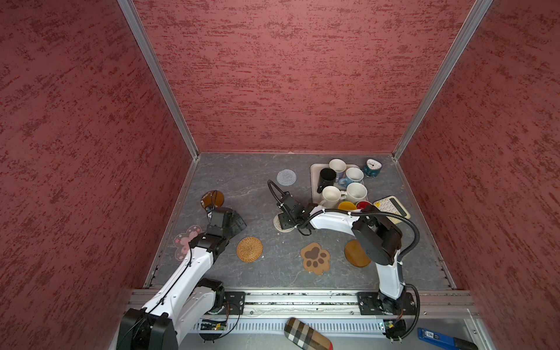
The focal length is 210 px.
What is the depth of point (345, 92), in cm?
96.4
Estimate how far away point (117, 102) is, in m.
0.706
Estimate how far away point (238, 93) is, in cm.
97.7
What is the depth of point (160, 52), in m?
0.847
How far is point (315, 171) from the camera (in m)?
1.162
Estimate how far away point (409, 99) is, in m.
0.999
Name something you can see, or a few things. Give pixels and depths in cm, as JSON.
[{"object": "dark amber round coaster", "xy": [208, 198], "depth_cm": 105.7}, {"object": "rattan round coaster", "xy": [249, 249], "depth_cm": 88.6}, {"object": "plaid case", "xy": [297, 331], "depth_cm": 67.8}, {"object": "teal cat mug", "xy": [372, 167], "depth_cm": 112.0}, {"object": "black mug", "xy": [328, 176], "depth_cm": 105.0}, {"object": "white mug back", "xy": [337, 164], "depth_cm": 109.6}]
